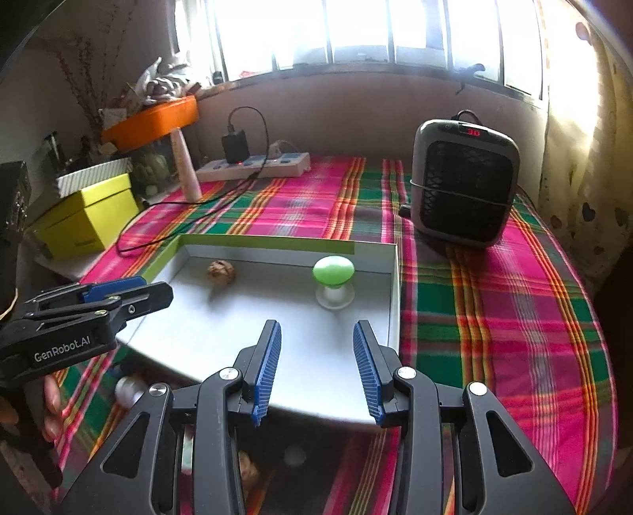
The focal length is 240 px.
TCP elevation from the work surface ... 51 millimeters
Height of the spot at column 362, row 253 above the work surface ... 24 millimeters
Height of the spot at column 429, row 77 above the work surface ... 191 millimeters
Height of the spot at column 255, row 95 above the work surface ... 161 millimeters
